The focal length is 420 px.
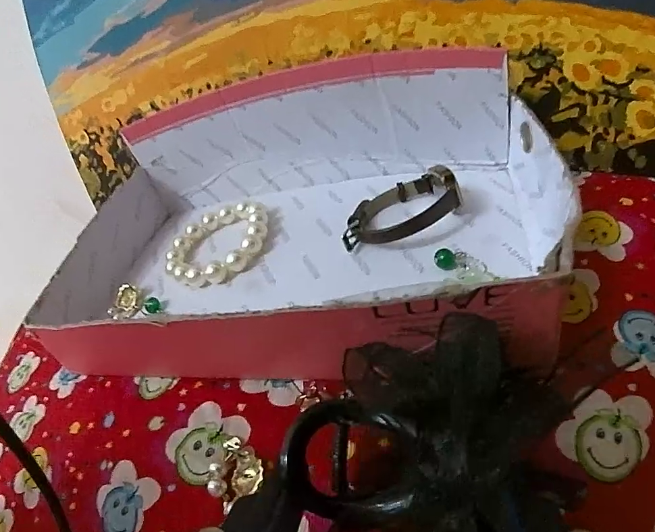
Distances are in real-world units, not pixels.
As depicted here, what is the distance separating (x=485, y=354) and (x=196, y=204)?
291 millimetres

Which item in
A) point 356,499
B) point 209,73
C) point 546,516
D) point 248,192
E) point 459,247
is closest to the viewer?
point 546,516

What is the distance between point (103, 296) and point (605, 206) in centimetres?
33.8

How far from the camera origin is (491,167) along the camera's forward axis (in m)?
0.26

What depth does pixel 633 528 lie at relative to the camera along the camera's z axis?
0.284 feet

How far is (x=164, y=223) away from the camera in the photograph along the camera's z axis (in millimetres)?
338

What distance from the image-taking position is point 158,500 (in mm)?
149

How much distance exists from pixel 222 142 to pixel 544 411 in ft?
0.90

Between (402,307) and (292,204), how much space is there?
0.18 m

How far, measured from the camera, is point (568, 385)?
13.5 cm

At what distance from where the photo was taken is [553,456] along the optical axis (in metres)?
0.12

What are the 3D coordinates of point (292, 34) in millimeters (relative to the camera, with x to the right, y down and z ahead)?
(-29, -160, 252)

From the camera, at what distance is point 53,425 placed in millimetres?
203

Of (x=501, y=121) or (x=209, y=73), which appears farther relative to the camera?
(x=209, y=73)

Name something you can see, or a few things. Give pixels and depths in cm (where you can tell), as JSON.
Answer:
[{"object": "small gold earring", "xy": [127, 300], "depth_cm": 25.7}, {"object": "black lace hair clip", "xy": [433, 447]}]

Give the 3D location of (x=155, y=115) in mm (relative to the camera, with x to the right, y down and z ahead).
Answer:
(-130, -117, 278)

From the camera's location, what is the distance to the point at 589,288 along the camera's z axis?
0.551ft

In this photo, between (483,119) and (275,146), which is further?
(275,146)
